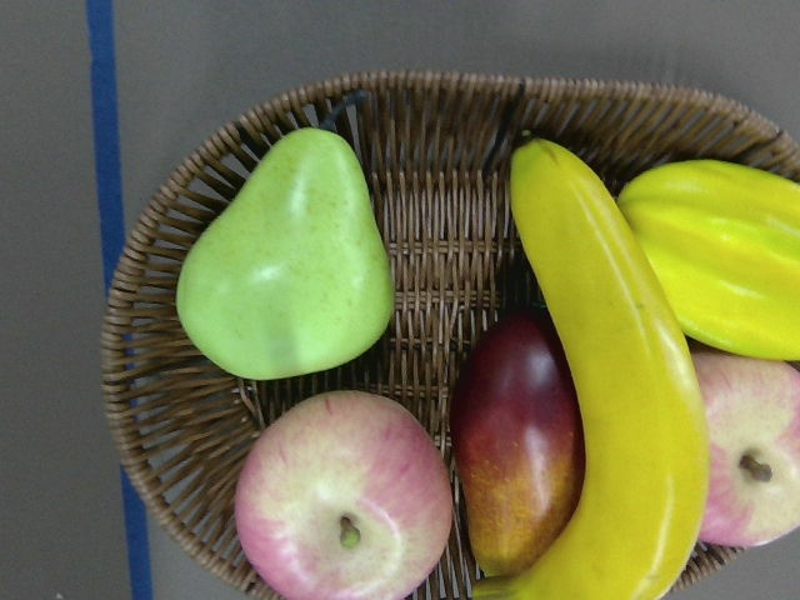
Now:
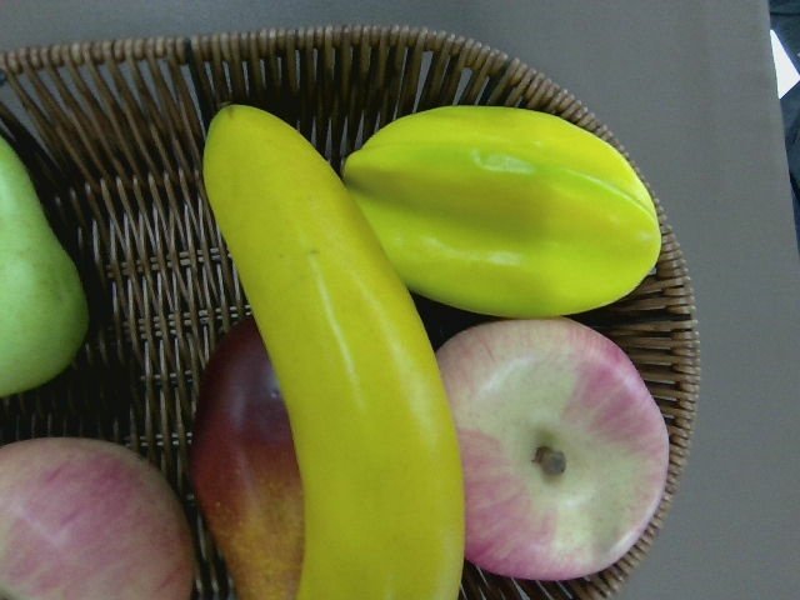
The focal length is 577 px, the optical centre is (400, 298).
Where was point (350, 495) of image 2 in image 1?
[644, 489]
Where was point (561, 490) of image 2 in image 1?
[759, 490]
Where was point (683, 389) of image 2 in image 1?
out of view
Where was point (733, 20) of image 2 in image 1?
out of view
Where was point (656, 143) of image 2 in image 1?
out of view
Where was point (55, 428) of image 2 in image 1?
hidden
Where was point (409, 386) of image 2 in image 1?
[699, 420]
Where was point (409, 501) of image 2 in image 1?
[687, 500]
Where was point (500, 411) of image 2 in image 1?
[731, 434]
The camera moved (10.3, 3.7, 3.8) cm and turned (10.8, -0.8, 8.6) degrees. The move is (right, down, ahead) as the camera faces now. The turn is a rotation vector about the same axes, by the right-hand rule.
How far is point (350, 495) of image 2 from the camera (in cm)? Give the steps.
Same point in image 1: (644, 489)
Lens distortion: small
Corrected for the turn = (644, 489) rotated by (-10.8, 0.8, -8.6) degrees = (710, 576)
Shift in x = 710 - 350 = 360 px
Pixels from centre = 710 - 400 = 310 px
Depth = (focal length * move right - pixels from centre * move ahead) / shift = (577 * 10.3 - 310 * 3.8) / 360 = (5943.1 - 1178) / 360 = 4765.1 / 360 = 13.2 cm
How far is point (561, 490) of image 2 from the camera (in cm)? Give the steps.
Same point in image 1: (759, 490)
Lens distortion: small
Corrected for the turn = (759, 490) rotated by (-10.8, 0.8, -8.6) degrees = (834, 559)
Shift in x = 834 - 561 = 273 px
Pixels from centre = 834 - 400 = 434 px
Depth = (focal length * move right - pixels from centre * move ahead) / shift = (577 * 10.3 - 434 * 3.8) / 273 = (5943.1 - 1649.2) / 273 = 4293.9 / 273 = 15.7 cm
